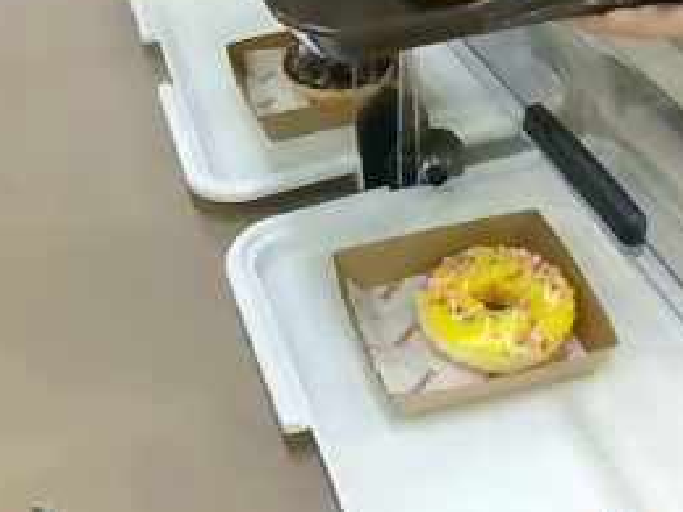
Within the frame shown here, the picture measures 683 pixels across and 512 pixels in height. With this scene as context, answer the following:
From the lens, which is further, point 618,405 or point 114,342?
point 114,342

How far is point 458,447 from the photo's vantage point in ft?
1.723

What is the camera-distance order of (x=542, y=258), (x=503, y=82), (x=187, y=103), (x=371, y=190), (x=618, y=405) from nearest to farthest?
(x=503, y=82), (x=618, y=405), (x=542, y=258), (x=371, y=190), (x=187, y=103)

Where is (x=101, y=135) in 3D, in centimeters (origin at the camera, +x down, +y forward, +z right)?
(-10.6, 80.6, -20.8)

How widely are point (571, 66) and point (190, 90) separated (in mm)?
420

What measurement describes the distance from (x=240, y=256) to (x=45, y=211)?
7.93 inches

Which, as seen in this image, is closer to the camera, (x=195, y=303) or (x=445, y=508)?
(x=445, y=508)

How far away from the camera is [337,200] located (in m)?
0.663

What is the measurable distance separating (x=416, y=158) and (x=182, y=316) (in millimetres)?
191

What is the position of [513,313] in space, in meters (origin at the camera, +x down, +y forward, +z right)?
(0.034, 0.560, 0.103)

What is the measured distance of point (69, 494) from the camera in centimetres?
53.2

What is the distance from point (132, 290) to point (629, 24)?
378mm

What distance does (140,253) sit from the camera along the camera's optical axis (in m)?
0.684

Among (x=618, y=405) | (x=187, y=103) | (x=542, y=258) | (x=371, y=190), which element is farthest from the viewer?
(x=187, y=103)

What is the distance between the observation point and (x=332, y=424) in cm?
54.3

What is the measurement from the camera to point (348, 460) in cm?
51.9

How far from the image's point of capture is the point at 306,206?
27.85 inches

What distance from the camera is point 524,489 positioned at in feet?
1.646

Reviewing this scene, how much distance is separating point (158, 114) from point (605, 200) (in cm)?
53.1

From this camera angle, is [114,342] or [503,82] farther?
[114,342]

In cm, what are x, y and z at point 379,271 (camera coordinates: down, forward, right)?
(1.0, 62.3, 2.5)

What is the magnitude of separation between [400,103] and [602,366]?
0.719 ft

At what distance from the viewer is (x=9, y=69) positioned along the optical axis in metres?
0.918
